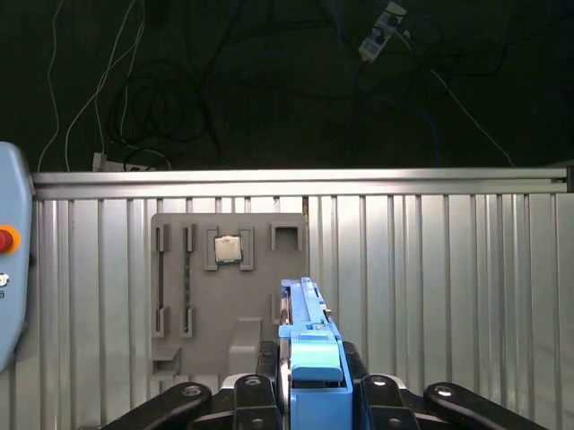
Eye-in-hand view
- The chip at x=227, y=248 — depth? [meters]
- 0.467 meters
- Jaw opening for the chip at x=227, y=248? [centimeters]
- 3.5 centimeters
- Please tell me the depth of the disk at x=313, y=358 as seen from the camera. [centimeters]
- 12.1 centimeters
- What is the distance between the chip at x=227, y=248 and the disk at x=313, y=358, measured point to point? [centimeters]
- 35.6 centimeters
